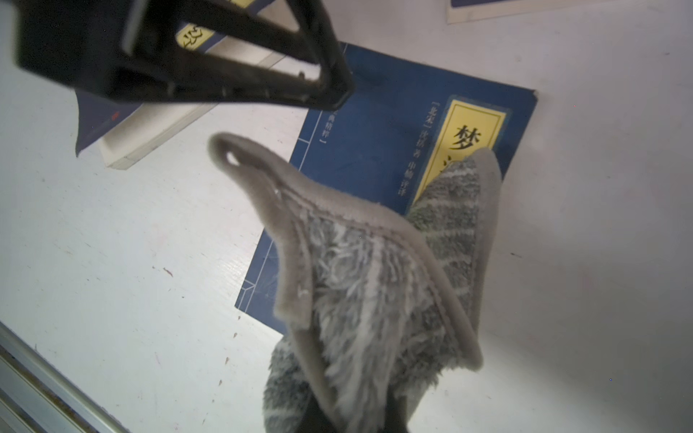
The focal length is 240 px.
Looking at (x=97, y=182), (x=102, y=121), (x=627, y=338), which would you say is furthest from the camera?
(x=97, y=182)

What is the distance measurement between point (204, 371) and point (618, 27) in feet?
1.126

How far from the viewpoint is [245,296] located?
17.4 centimetres

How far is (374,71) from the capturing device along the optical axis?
0.165m

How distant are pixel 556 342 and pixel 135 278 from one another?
0.296m

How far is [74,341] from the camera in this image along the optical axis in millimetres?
196

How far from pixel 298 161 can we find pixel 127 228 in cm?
14.9

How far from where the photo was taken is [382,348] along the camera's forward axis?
0.065 metres

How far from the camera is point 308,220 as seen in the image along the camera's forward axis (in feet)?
0.243

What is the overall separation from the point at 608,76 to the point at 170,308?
0.327 m

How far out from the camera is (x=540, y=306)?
0.484 ft

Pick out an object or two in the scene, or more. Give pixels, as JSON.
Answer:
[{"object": "grey fluffy cloth", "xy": [375, 281]}]

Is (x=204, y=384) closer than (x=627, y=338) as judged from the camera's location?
No

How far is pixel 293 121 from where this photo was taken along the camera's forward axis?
0.569ft

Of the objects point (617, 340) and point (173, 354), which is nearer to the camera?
point (617, 340)

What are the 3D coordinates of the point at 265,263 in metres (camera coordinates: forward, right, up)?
(0.172, -0.058, -0.032)

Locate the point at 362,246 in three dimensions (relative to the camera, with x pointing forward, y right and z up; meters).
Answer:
(0.071, 0.005, -0.008)

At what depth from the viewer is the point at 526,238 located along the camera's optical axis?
0.491ft
